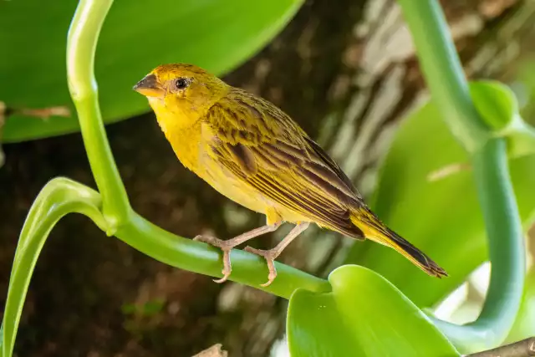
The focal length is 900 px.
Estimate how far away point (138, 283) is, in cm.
37.6
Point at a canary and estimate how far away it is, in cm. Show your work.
Position in the image: (262, 162)
Opposite edges: (141, 79), (445, 275)
Size in pixels = sqrt((445 - 141)^2 + (275 - 79)^2) = 362 px
Actual size: about 12.5 cm
Distance from the camera = focal length * actual size / size in pixels = 900 * 12.5 / 362 = 31.1 cm
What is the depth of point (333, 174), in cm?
31.2
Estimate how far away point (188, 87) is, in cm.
31.3
